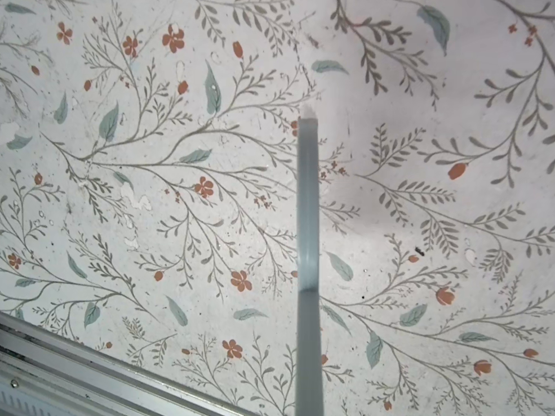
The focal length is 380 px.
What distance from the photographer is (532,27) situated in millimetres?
195

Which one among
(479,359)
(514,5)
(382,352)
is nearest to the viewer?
(514,5)

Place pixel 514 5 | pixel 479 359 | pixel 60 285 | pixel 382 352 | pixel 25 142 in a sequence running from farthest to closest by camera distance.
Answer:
pixel 60 285 → pixel 25 142 → pixel 382 352 → pixel 479 359 → pixel 514 5

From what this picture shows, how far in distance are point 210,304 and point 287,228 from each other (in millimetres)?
98

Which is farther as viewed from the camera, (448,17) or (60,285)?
(60,285)

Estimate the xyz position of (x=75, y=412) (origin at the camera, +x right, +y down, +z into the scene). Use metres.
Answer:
(-0.219, 0.212, 0.425)

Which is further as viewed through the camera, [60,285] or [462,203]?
[60,285]

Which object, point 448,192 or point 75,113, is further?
point 75,113

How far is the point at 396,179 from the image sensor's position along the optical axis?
239 millimetres

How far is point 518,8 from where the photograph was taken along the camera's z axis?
196mm

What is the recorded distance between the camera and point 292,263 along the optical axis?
0.283 m

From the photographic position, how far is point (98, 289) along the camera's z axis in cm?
36.5

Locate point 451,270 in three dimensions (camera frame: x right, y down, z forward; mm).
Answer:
(116, 39, 239)

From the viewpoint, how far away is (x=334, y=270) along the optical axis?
27.1cm

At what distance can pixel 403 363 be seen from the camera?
26.7 centimetres

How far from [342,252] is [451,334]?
0.303 ft

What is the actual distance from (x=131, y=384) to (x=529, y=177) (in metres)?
0.387

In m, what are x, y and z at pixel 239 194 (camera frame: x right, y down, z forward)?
(-0.026, -0.008, 0.285)

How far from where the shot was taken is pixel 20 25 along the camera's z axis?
1.055 feet

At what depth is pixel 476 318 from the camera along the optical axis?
0.239 meters

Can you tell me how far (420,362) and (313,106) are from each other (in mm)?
186

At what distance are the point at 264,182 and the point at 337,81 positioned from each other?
8.2 cm

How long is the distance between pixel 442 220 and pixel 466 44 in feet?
0.316
